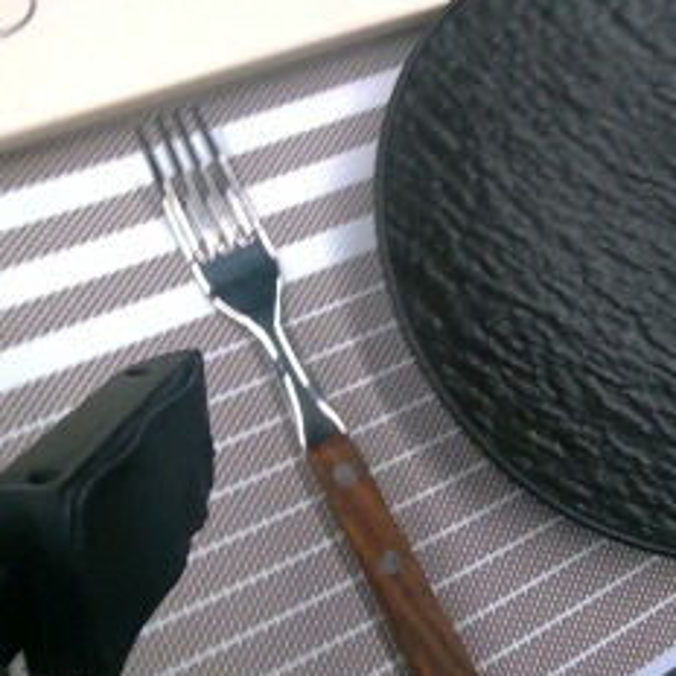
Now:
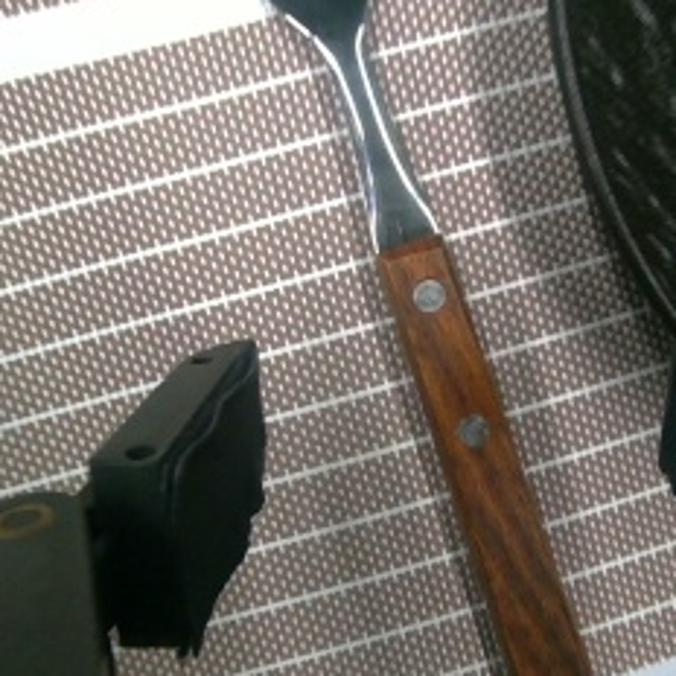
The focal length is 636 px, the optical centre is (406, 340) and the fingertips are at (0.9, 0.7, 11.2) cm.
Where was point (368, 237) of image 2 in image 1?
[299, 441]
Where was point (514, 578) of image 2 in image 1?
[438, 668]
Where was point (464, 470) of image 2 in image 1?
[389, 593]
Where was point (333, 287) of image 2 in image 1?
[279, 479]
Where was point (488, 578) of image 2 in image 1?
[420, 674]
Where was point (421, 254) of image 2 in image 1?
[336, 448]
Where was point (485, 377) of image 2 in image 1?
[392, 525]
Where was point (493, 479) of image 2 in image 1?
[410, 595]
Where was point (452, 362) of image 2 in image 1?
[366, 517]
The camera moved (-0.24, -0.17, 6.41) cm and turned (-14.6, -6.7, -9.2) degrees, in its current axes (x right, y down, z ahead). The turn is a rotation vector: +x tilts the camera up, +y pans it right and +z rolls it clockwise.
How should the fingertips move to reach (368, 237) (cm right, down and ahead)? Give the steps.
Same point in image 1: (299, 441)
Lens distortion: small
Corrected for the turn = (299, 441) rotated by (14.6, 6.7, 9.2) degrees = (373, 266)
Shift in y = 266 − 237 = 29 px
Pixels from centre = 266 − 340 = -74 px
Depth = (focal length × move down − pixels from centre × move ahead) / shift = (636 × (-0.17) − (-74) × 6.41) / 29 = (-108.12 − (-474.34)) / 29 = 366.22 / 29 = 12.6 cm
Right of the camera = (x − centre x) × depth / focal length = (368 − 406) × 12.6 / 636 = -0.8 cm
Down from the camera = (y − centre y) × depth / focal length = (237 − 340) × 12.6 / 636 = -2.0 cm
Offset = (right, down, depth) − fingertips = (-0.8, -2.0, 12.6) − (0.9, 0.7, 11.2) = (-1.7, -2.7, 1.4) cm
Between the fingers? no
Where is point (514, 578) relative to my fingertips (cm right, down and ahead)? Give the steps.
Same point in image 1: (438, 668)
Lens distortion: small
Corrected for the turn = (438, 668) rotated by (14.6, 6.7, 9.2) degrees = (471, 492)
Shift in y = 492 − 578 = -86 px
Pixels from centre = 492 − 340 = 152 px
Depth = (focal length × move down − pixels from centre × move ahead) / shift = (636 × (-0.17) − 152 × 6.41) / (-86) = (-108.12 − 974.32) / (-86) = -1082.44 / (-86) = 12.6 cm
Right of the camera = (x − centre x) × depth / focal length = (514 − 406) × 12.6 / 636 = 2.1 cm
Down from the camera = (y − centre y) × depth / focal length = (578 − 340) × 12.6 / 636 = 4.7 cm
Offset = (right, down, depth) − fingertips = (2.1, 4.7, 12.6) − (0.9, 0.7, 11.2) = (1.2, 4.0, 1.4) cm
Between the fingers? no
